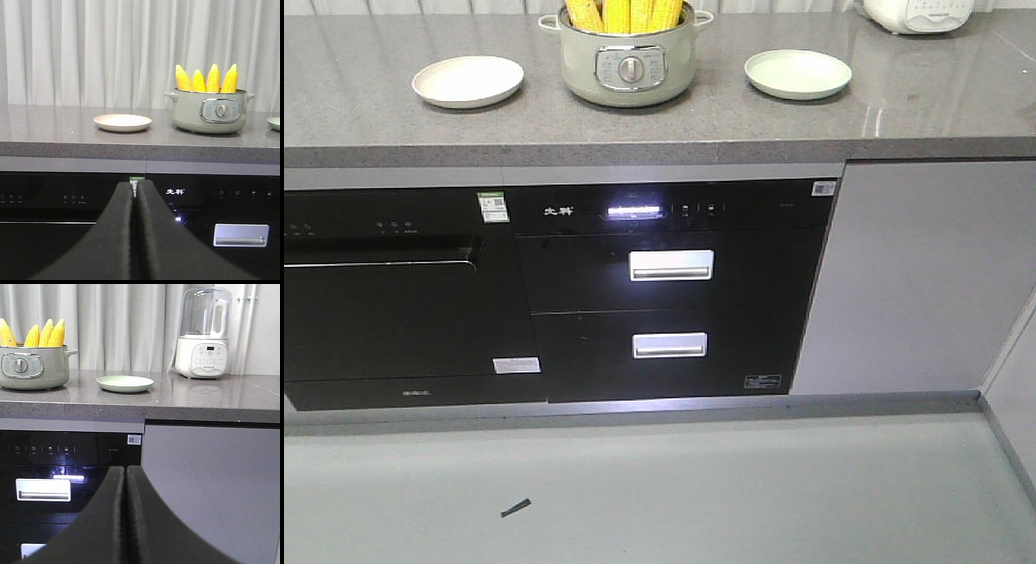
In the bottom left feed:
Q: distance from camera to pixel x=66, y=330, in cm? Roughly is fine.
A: 132 cm or so.
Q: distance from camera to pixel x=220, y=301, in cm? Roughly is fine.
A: 117 cm or so.
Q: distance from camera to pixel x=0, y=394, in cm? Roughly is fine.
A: 84 cm or so.
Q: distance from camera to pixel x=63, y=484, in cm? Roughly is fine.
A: 88 cm or so.
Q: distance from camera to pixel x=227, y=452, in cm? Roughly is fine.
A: 87 cm or so.
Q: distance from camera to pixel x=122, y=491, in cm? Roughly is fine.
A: 10 cm or so.
